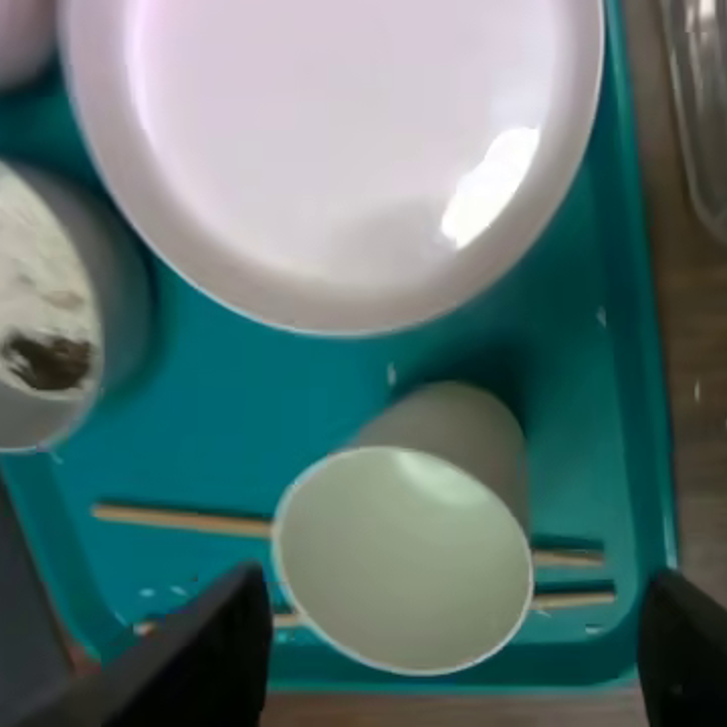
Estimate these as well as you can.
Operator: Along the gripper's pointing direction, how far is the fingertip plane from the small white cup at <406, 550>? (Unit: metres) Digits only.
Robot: 0.103
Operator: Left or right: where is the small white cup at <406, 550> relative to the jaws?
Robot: left
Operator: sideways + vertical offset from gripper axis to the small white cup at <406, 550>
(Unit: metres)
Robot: left 0.015, down 0.079
